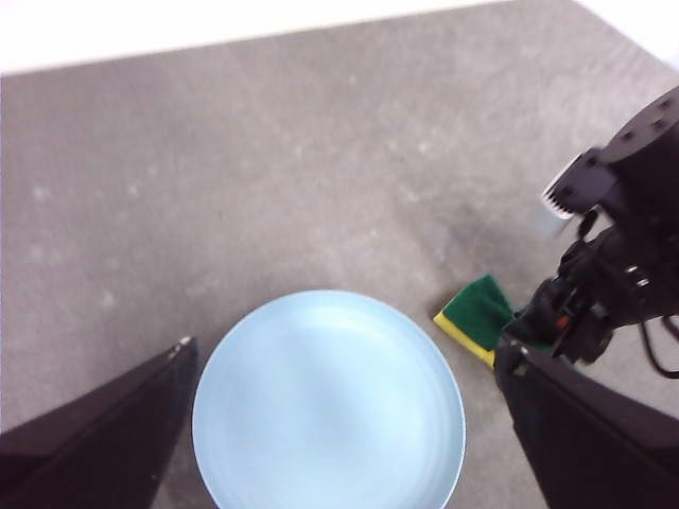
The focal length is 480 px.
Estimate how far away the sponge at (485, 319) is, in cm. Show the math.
Physical size ≈ 5.8 cm
Edge pixels: (461, 344), (506, 299)
Size in the image = sqrt((506 - 461)^2 + (344 - 299)^2) = 64 px
Depth = focal length * physical size / size in the image = 480 * 5.8 / 64 = 43.5 cm
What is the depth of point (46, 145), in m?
0.508
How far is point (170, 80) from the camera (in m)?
0.607
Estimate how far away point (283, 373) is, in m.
0.391
